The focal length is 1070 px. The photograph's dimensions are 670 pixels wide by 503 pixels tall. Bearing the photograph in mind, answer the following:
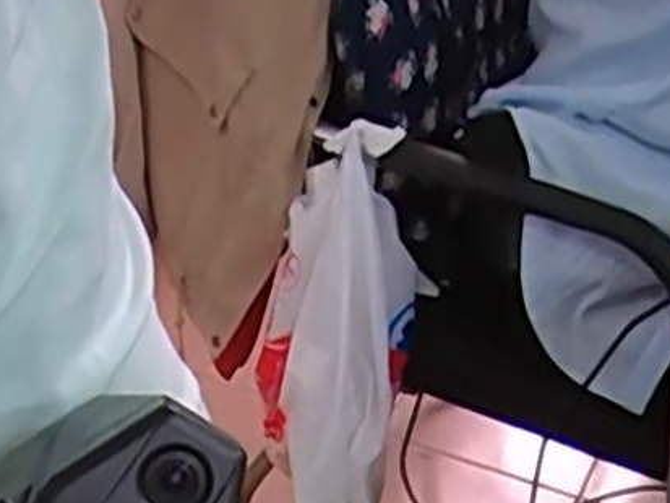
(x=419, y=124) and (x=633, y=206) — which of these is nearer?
(x=633, y=206)

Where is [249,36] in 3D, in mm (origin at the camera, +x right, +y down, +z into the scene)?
(-80, -199, 1005)

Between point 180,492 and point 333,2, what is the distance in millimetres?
952

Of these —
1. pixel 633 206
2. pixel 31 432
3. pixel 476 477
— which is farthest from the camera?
pixel 476 477

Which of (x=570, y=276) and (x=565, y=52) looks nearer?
(x=570, y=276)

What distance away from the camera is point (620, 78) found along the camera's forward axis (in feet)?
3.589

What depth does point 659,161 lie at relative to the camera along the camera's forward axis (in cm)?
102.2

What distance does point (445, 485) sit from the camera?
1.814 metres

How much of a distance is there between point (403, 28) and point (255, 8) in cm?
17.5

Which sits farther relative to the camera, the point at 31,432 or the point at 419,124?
the point at 419,124

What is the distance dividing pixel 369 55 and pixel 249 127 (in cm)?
14.6

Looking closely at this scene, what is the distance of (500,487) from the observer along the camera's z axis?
1744mm

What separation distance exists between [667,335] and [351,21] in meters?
0.428

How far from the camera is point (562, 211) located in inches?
38.09

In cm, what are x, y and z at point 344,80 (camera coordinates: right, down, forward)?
(1.0, -17.2, 108.7)

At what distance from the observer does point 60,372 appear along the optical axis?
23.2 centimetres

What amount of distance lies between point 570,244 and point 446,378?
231mm

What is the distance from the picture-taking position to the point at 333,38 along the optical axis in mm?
1075

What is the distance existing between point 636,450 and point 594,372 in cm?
11.8

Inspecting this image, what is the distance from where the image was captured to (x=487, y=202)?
1057 millimetres

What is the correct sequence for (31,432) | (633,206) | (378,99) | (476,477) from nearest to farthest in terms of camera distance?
(31,432) < (633,206) < (378,99) < (476,477)

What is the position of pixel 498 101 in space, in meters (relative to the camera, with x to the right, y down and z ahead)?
(0.163, -0.148, 1.067)

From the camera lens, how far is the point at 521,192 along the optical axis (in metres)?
1.002
